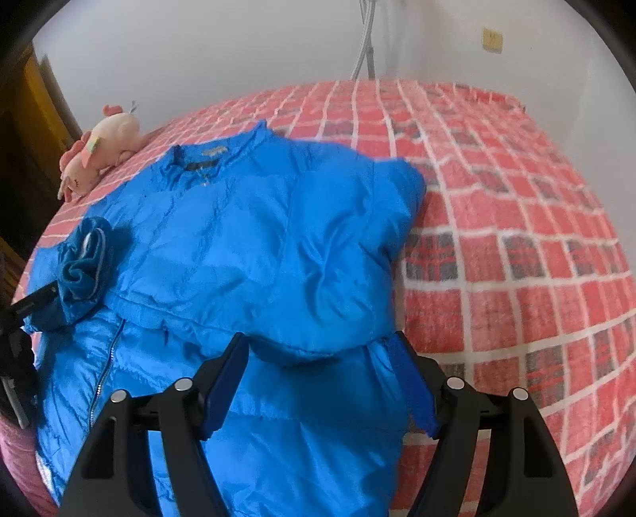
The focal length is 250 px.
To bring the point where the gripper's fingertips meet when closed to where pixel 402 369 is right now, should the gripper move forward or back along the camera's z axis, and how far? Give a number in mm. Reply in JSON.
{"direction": "back", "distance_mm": 33}

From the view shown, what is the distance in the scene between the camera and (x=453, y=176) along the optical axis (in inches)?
8.36

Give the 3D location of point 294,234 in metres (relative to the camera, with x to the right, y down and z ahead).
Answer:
(-0.017, -0.026, 0.178)

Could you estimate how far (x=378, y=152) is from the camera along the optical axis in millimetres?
250

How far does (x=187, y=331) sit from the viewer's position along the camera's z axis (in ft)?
0.452

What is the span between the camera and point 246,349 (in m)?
0.111

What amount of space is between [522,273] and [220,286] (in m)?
0.232

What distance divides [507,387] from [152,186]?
43.2 cm

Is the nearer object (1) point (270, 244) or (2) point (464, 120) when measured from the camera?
(1) point (270, 244)

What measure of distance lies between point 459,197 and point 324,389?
20.1 centimetres

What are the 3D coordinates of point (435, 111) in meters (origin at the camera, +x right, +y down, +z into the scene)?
(0.192, -0.259, 0.303)

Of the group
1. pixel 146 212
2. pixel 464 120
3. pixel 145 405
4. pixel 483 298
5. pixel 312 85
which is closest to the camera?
pixel 145 405

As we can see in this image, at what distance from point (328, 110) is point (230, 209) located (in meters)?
0.266

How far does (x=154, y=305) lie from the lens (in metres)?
0.146

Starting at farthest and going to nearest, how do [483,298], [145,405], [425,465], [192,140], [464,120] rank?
[192,140] → [464,120] → [483,298] → [425,465] → [145,405]

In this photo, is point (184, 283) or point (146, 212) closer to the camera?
point (184, 283)

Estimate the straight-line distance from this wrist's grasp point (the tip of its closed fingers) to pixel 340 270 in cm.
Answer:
4.1

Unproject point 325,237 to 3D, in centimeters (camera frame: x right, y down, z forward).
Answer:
(0.5, -2.2, 16.3)

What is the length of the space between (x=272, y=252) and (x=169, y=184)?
21.1 centimetres

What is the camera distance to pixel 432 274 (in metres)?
0.163

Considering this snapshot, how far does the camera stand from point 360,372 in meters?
0.123

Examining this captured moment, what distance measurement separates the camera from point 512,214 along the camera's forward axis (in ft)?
0.580

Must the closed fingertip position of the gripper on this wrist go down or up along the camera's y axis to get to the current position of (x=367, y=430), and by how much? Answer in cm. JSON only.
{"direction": "down", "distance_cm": 4.6}

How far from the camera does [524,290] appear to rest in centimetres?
13.9

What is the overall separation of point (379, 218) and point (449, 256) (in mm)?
67

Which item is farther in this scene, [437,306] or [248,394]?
[437,306]

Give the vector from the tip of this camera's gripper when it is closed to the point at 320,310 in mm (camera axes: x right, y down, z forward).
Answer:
(1, -15, 1)
